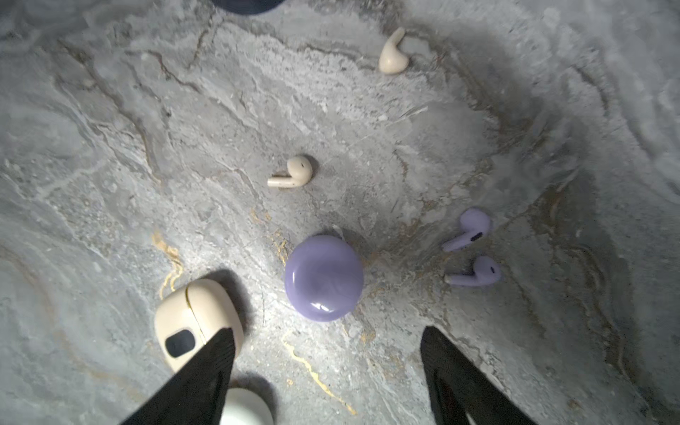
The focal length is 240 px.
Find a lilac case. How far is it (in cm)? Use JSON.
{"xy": [324, 278], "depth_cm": 14.7}
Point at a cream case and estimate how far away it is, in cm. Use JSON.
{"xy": [191, 316], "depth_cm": 13.9}
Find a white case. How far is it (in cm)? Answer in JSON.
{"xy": [246, 406], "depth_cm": 14.7}
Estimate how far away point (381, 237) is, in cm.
16.3
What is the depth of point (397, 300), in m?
0.162
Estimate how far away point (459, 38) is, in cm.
16.2
